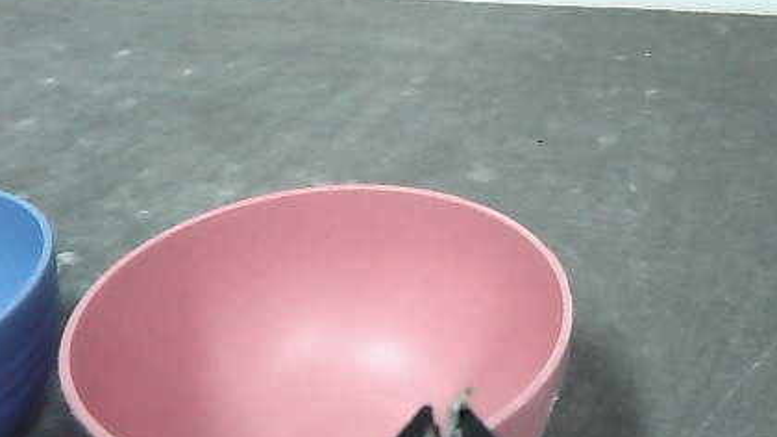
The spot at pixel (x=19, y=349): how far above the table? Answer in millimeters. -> 57
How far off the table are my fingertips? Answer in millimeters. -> 124
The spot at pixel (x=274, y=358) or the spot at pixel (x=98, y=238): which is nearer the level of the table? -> spot at pixel (x=98, y=238)
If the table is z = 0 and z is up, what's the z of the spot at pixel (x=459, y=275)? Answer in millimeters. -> 48
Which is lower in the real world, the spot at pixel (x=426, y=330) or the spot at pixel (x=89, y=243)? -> spot at pixel (x=89, y=243)
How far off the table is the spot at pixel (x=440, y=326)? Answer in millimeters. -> 29
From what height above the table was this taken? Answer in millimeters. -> 219
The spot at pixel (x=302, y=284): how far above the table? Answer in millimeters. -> 40
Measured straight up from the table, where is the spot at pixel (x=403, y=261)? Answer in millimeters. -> 47
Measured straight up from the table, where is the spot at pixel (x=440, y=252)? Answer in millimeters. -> 53
